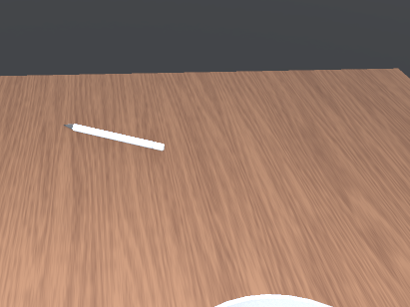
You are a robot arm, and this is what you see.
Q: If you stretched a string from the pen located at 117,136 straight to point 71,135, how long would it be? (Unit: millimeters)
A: approx. 49 millimeters
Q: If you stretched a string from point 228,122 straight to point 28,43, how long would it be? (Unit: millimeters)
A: approx. 2401 millimeters
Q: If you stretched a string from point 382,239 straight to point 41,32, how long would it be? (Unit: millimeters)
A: approx. 2724 millimeters
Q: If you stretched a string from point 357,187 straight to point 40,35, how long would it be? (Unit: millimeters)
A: approx. 2623 millimeters
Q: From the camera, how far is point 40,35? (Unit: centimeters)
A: approx. 270.6 centimeters
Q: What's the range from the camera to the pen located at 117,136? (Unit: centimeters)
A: approx. 46.3 centimeters
